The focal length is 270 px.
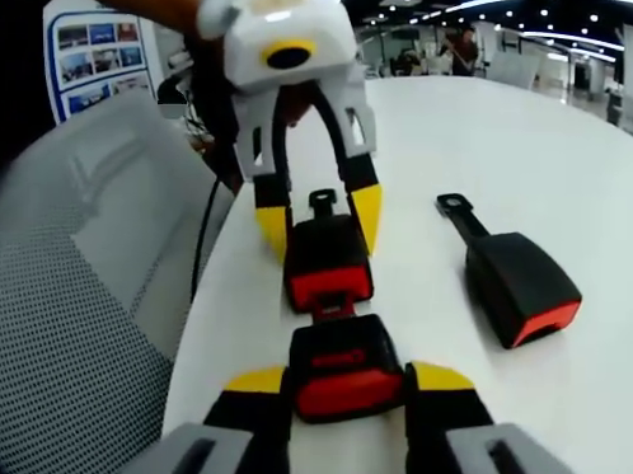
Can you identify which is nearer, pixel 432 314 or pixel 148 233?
pixel 432 314

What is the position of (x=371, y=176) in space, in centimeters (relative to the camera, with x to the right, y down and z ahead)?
(3.7, -4.2, 17.7)

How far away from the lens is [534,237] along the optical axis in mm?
167

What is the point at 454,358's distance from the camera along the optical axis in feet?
0.377

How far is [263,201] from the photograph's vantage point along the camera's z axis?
18.1 centimetres

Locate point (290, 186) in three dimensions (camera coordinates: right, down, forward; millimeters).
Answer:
(-20, -38, 196)

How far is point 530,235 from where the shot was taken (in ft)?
0.554

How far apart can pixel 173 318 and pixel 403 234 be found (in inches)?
7.86

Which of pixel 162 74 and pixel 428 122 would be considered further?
pixel 162 74

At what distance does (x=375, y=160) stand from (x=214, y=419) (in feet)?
1.073

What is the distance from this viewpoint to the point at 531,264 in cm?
11.4

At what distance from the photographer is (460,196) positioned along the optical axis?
220mm

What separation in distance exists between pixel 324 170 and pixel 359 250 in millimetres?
200

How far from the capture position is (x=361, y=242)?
0.542 feet

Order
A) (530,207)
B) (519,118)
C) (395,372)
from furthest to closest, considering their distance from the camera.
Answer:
(519,118) → (530,207) → (395,372)

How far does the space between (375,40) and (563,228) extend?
660.6 cm

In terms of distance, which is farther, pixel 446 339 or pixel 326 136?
pixel 326 136

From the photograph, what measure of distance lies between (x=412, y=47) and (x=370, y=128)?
6470 millimetres

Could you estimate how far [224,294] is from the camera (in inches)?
7.50

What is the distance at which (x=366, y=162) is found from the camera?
0.176 m

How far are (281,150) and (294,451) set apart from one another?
0.182 meters

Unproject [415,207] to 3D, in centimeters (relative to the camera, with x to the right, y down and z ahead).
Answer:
(8.8, -2.7, 23.0)

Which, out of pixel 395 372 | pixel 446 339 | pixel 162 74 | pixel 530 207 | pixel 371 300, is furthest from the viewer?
pixel 162 74
